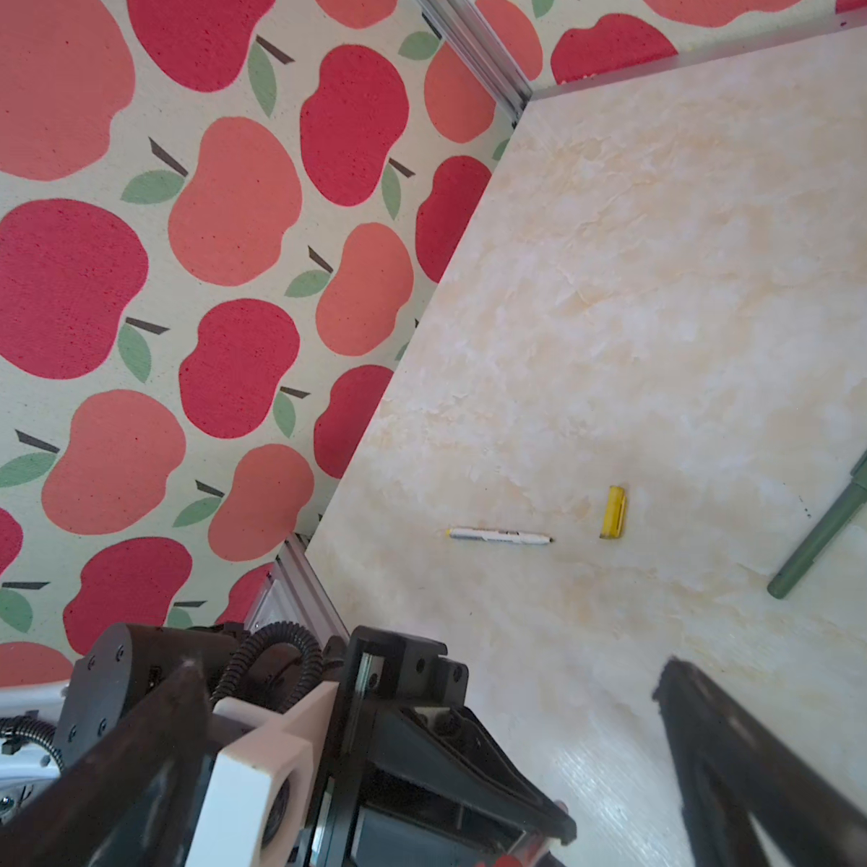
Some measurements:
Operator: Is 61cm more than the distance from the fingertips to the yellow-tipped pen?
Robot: Yes.
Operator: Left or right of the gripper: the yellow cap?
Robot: Right.
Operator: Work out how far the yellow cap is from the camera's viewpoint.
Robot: Approximately 39.8cm.
